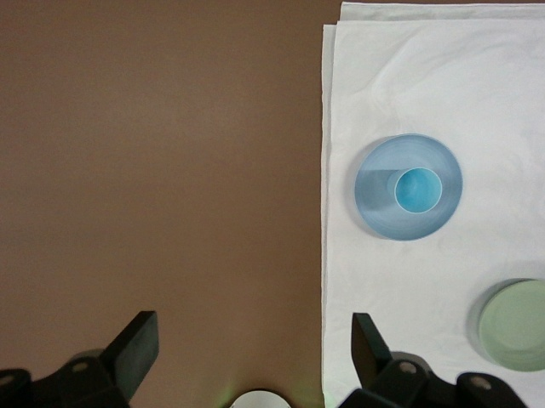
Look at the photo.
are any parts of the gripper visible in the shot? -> yes, they are
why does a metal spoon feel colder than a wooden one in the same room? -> metal conducts heat away from your hand faster than wood does.
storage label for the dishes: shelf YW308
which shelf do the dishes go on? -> shelf YW308
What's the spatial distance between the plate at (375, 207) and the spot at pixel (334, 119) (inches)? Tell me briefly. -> I get 7.1 inches.
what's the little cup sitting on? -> the cup is sitting on a blue plate.
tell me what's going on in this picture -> it's a top-down view of a brown surface with a white cloth laid over the right side. on the cloth there's a blue plate holding a small blue cup, plus a pale green dish cut off by the edge. two dark gripper fingers poke in from the bottom, with part of a white round thing between them.
